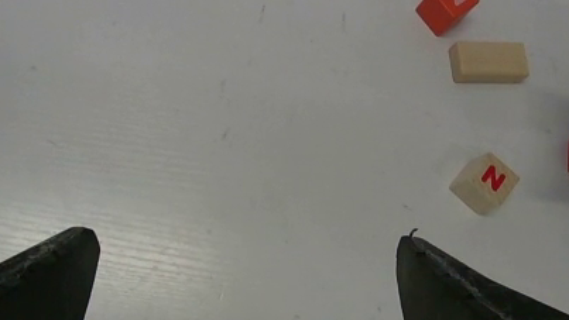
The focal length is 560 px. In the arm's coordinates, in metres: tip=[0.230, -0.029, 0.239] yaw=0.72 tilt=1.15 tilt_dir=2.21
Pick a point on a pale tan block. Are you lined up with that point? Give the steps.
Pale tan block: at (477, 61)
Spot straight below the gripper: (194, 295)
Offset right in the image: about 0.208 m
Offset up in the image: about 0.182 m
Image right, in the arm's axes = (cos(yaw), sin(yaw)) = (cos(0.72), sin(0.72)) = (0.752, 0.659)
Image up, in the arm's axes = (-sin(yaw), cos(yaw)) = (-0.659, 0.752)
Move = offset right * image right + offset up * image up = 0.208 * (0.752, 0.659) + 0.182 * (-0.659, 0.752) = (0.036, 0.274) m
Goal = tip + move = (0.230, -0.029) + (0.036, 0.274) = (0.266, 0.245) m
Distance to move = sqrt(0.036^2 + 0.274^2) = 0.276 m
Lined up (within 0.02 m)? 0.276 >= 0.02, so no
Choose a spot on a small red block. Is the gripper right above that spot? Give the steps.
Small red block: at (452, 0)
Spot straight below the gripper: (194, 295)
Offset right in the image: about 0.182 m
Offset up in the image: about 0.221 m
Image right, in the arm's axes = (cos(yaw), sin(yaw)) = (cos(0.72), sin(0.72)) = (0.752, 0.659)
Image up, in the arm's axes = (-sin(yaw), cos(yaw)) = (-0.659, 0.752)
Move = offset right * image right + offset up * image up = 0.182 * (0.752, 0.659) + 0.221 * (-0.659, 0.752) = (-0.009, 0.286) m
Goal = tip + move = (0.230, -0.029) + (-0.009, 0.286) = (0.221, 0.257) m
Distance to move = sqrt((-0.009)^2 + 0.286^2) = 0.286 m
Lined up (within 0.02 m)? 0.286 >= 0.02, so no
